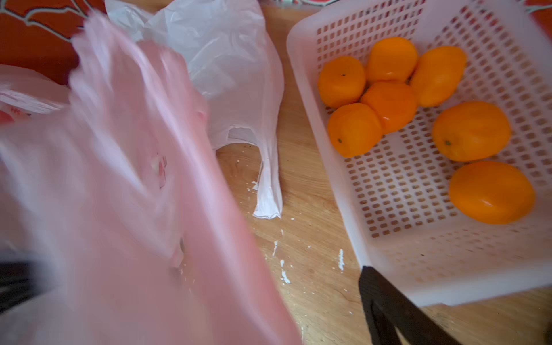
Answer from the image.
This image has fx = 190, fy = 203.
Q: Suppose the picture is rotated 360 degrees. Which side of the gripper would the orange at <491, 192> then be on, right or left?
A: right
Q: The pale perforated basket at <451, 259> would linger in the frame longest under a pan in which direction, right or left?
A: right
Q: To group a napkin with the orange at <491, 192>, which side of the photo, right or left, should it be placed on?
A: right
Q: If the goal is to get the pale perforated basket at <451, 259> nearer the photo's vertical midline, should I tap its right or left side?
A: right
